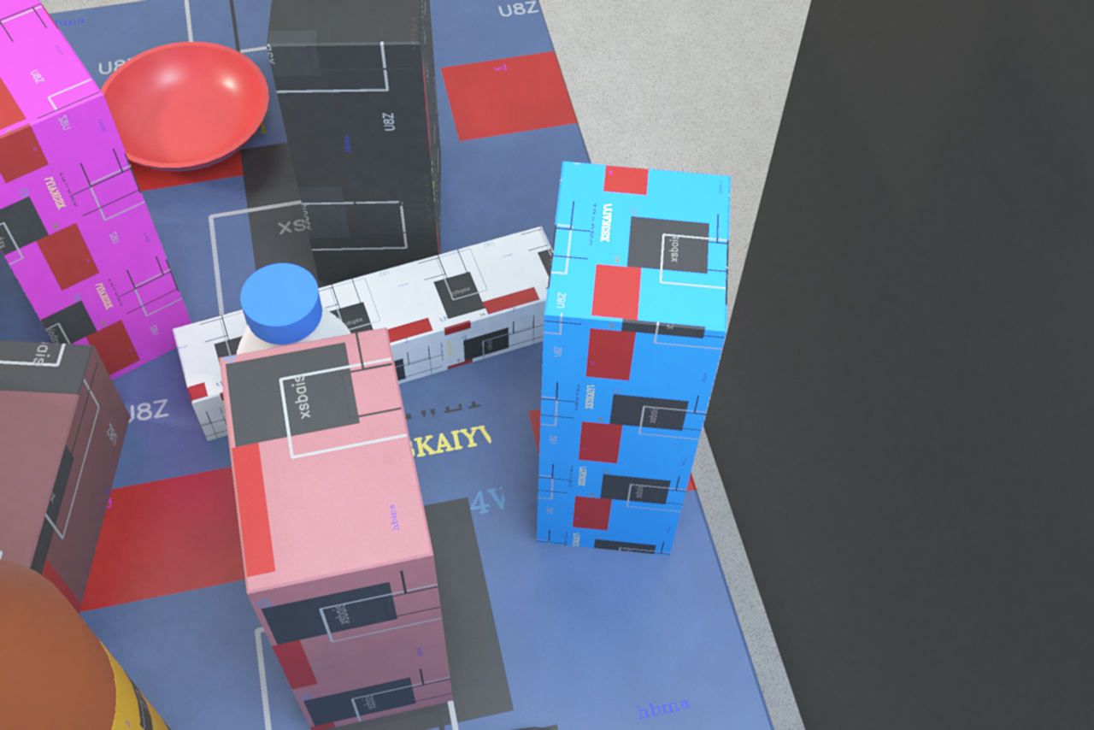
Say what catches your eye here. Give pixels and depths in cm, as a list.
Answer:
- box (629, 351): 44.9 cm

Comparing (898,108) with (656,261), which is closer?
(656,261)

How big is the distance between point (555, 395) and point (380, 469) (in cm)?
7.8

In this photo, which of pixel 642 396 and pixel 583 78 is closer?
pixel 642 396

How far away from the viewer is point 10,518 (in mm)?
525

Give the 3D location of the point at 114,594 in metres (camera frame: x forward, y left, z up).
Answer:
(0.577, 0.196, -0.104)

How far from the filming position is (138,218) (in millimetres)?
565

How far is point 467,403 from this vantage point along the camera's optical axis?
2.080ft

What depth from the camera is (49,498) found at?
0.531m

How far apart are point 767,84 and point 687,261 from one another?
137.9 centimetres

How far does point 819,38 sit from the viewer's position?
926 mm

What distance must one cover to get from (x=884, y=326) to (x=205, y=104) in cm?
48.6

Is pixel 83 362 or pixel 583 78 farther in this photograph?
pixel 583 78

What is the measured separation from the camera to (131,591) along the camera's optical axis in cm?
57.8

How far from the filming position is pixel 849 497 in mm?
1036

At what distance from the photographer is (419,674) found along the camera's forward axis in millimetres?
516

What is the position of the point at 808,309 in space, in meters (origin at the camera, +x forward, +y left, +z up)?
(1.052, -0.216, 0.046)
